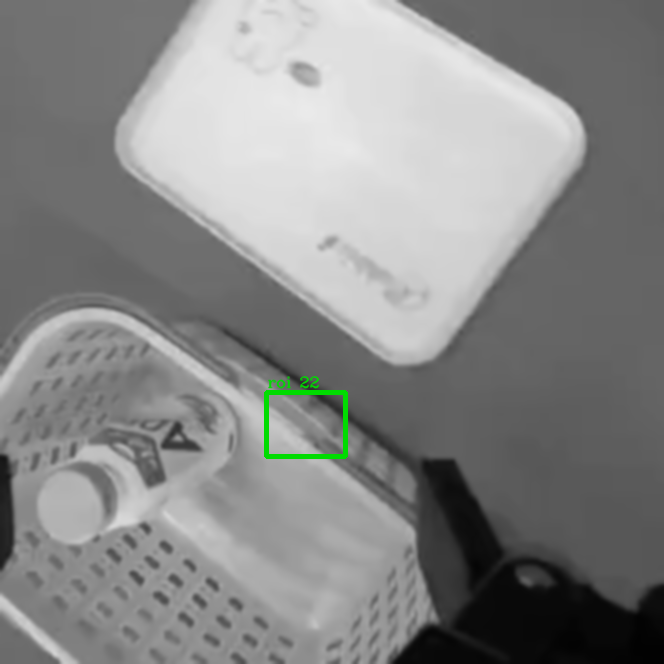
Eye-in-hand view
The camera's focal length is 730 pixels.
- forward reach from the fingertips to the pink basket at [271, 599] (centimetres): 35.6
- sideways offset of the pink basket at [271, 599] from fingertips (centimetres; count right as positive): 1.3
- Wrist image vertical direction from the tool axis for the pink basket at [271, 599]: down
